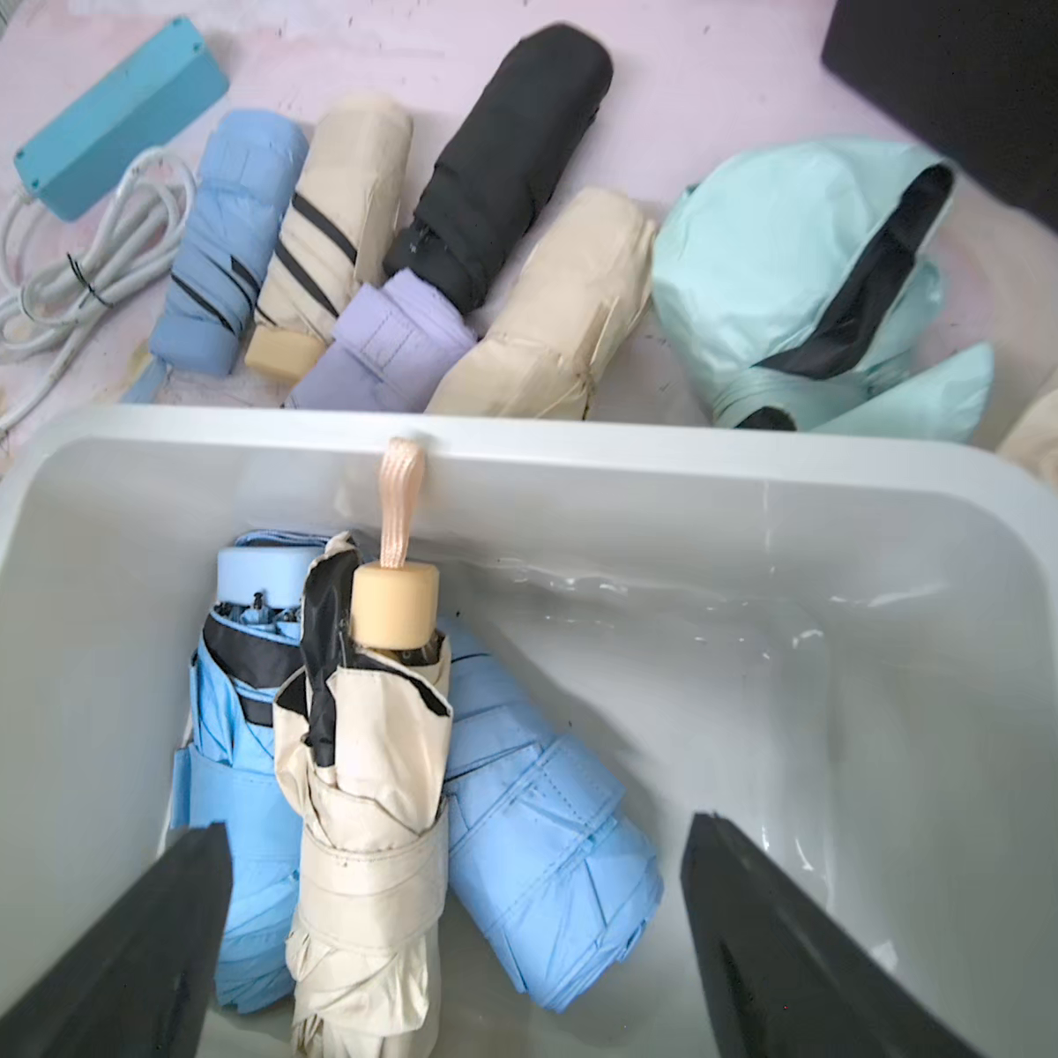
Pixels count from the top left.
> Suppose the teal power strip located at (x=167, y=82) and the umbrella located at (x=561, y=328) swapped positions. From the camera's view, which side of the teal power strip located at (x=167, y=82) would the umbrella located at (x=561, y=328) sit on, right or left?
Left.
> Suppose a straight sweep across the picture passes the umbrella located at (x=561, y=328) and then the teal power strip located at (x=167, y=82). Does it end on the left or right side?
Left.
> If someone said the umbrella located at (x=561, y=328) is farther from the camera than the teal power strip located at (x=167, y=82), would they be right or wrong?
Wrong.
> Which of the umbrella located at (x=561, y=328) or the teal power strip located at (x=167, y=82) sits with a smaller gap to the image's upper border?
The teal power strip.
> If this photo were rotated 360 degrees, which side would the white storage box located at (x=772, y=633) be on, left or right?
Right.
